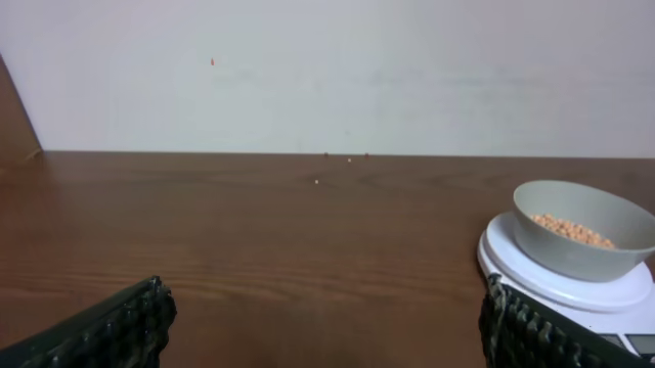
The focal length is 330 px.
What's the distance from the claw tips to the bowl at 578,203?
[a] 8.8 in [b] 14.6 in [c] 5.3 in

[b] 14.6 in

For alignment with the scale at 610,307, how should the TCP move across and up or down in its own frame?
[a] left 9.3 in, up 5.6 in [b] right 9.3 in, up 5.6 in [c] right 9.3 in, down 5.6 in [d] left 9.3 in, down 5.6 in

[c] right 9.3 in, down 5.6 in

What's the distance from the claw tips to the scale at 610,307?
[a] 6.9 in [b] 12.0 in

[b] 12.0 in

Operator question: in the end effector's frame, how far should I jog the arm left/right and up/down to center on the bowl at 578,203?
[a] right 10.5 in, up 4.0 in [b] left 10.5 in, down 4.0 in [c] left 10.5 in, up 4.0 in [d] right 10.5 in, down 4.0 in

[d] right 10.5 in, down 4.0 in

